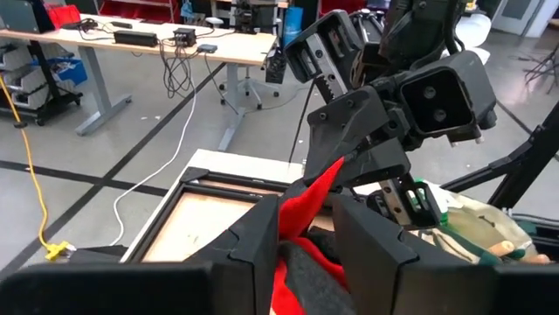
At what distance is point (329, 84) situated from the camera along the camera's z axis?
22.0 cm

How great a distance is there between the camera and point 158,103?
2.874 meters

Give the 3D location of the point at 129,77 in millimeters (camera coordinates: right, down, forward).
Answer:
(-1804, -978, 3327)

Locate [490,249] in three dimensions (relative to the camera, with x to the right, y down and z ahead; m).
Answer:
(0.340, 0.146, 0.456)

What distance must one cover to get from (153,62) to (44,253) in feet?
9.697

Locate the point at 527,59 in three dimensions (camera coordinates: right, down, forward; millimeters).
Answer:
(4310, -1773, 4920)

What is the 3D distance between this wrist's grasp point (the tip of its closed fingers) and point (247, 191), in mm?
623

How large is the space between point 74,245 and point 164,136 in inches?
43.91

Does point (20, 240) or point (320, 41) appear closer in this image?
point (320, 41)

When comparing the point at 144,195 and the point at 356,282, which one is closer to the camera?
the point at 356,282

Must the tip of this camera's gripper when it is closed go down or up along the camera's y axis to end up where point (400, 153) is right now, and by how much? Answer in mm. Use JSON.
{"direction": "up", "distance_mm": 24}

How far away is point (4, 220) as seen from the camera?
1.606m

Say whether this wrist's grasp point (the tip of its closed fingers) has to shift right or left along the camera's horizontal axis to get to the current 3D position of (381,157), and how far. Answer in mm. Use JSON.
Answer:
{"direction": "right", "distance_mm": 58}

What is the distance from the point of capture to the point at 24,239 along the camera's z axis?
4.983ft

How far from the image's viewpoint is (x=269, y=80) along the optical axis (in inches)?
82.29

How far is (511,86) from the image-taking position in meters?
3.971

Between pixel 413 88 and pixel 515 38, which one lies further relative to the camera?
pixel 515 38

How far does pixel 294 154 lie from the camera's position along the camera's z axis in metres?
2.366

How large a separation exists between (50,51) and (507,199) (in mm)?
3482

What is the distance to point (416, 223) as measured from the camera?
0.751ft

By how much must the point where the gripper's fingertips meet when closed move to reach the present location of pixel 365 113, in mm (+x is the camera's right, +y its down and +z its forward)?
(46, -50, 80)

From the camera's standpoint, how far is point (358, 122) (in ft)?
0.615

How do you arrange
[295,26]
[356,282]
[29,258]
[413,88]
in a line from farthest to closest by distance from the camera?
[295,26], [29,258], [413,88], [356,282]

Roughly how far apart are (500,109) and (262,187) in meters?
3.837

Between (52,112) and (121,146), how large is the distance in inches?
33.03

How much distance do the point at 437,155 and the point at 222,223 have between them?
2382 millimetres

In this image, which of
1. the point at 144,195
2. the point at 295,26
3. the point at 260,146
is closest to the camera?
the point at 144,195
